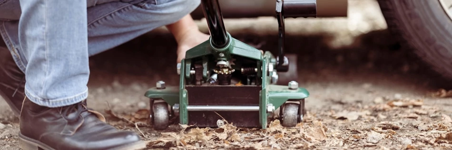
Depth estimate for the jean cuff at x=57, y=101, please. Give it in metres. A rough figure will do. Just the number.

1.6

